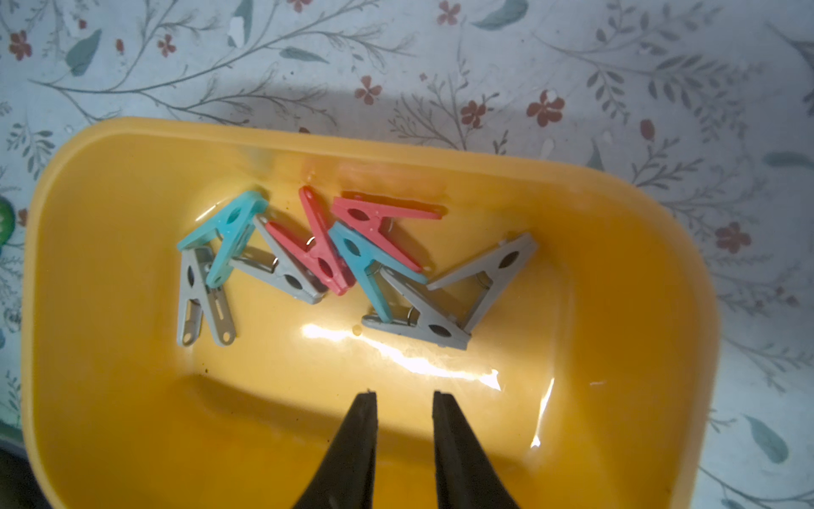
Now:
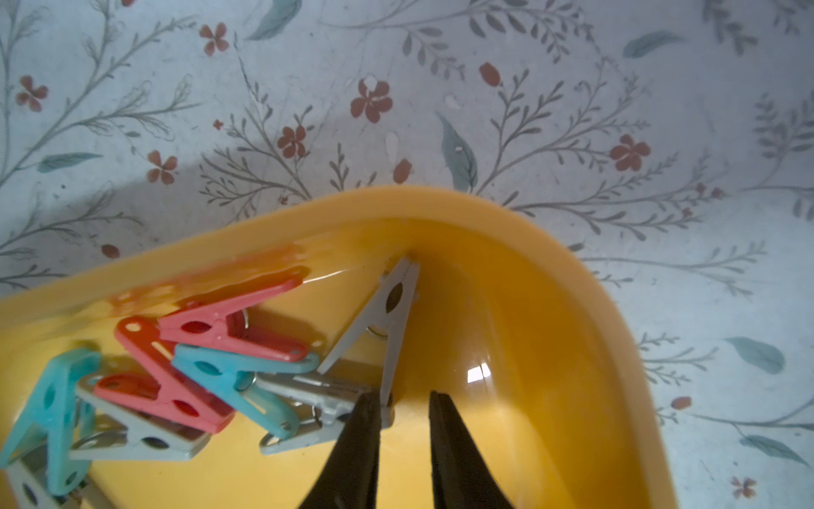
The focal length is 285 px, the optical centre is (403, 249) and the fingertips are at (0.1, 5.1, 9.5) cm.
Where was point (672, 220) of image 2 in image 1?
[744, 304]
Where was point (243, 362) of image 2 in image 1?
[379, 254]
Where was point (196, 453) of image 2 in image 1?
[318, 302]
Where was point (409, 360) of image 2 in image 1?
[492, 313]
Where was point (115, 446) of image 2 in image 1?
[264, 271]
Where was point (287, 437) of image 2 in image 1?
[385, 322]
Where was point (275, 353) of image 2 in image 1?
[404, 259]
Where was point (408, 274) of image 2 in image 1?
[527, 247]
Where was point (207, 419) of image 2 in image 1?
[336, 282]
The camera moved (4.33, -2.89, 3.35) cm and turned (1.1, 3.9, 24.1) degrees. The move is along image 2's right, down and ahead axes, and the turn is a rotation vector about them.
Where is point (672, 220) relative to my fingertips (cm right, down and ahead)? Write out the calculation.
Same point in image 1: (744, 304)
Lens distortion: small, but non-square pixels can throw off triangulation
Estimated depth: about 11.5 cm
Right of the camera = (x - centre x) * depth / focal length = (672 - 403) * 11.5 / 285 = 10.9 cm
Down from the camera = (y - centre y) * depth / focal length = (220 - 249) * 11.5 / 285 = -1.2 cm
Offset = (right, down, depth) - fingertips = (10.9, -1.2, 11.5) - (0.1, 5.1, 9.5) = (10.8, -6.3, 2.0) cm
Would the fingertips close on that exact spot? no
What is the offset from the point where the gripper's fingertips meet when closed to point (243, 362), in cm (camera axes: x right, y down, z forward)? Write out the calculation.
Same point in image 1: (379, 254)
Lens distortion: small
Without the rotation = (379, 254) rotated by (-1.1, -3.9, -24.1) degrees = (365, 273)
Shift in x = 365 - 243 = 122 px
Pixels from centre = 365 - 403 = -38 px
Depth = (focal length * move right - pixels from centre * move ahead) / shift = (285 * 4.33 - (-38) * 3.35) / 122 = (1234.05 - (-127.3)) / 122 = 1361.35 / 122 = 11.2 cm
Right of the camera: about -6.4 cm
Down from the camera: about 4.1 cm
Offset = (right, down, depth) - fingertips = (-6.4, 4.1, 11.2) - (0.1, 5.1, 9.5) = (-6.5, -1.0, 1.7) cm
Would the fingertips close on that exact spot? no
